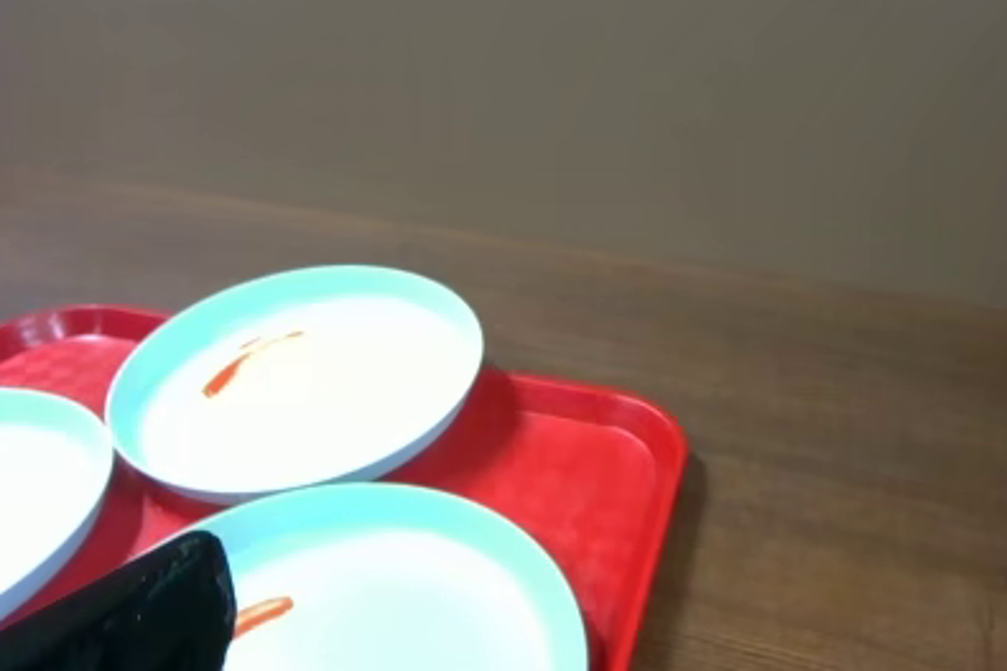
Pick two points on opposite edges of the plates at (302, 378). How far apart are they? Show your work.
Real size ~ 17.9 cm
Endpoints: (107, 412), (482, 348)
Size in pixels = sqrt((482 - 107)**2 + (412 - 348)**2) = 380 px
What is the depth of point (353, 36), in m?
0.63
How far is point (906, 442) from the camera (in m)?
0.44
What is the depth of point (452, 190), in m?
0.67
